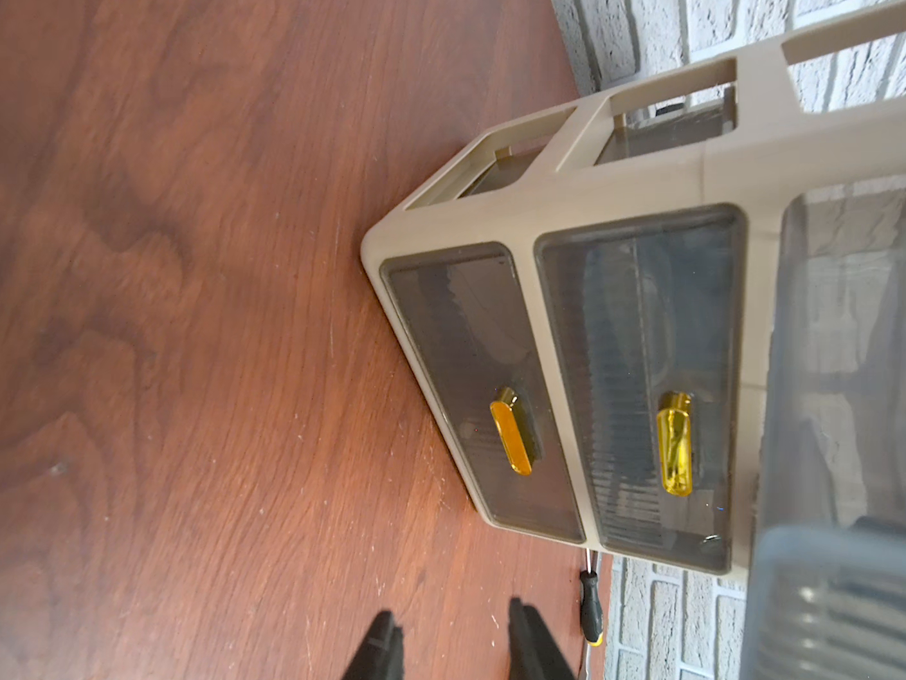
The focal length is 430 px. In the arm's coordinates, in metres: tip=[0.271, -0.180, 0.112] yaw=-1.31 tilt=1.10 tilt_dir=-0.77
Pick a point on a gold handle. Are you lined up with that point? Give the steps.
Gold handle: pixel (673, 413)
Spot straight below the gripper: (206, 537)
Offset right in the picture ~ 0.106 m
Offset up in the picture ~ 0.036 m
Picture right, in the arm's axes = (cos(yaw), sin(yaw)) = (cos(-1.31), sin(-1.31)) = (0.258, -0.966)
Picture up, in the arm's axes = (-sin(yaw), cos(yaw)) = (0.966, 0.258)
Move = offset right * picture right + offset up * picture up = 0.106 * (0.258, -0.966) + 0.036 * (0.966, 0.258) = (0.062, -0.093) m
Goal = tip + move = (0.271, -0.180) + (0.062, -0.093) = (0.333, -0.273) m
Distance to move = sqrt(0.062**2 + (-0.093)**2) = 0.112 m
Lined up (within 0.02 m)? 0.112 >= 0.02, so no
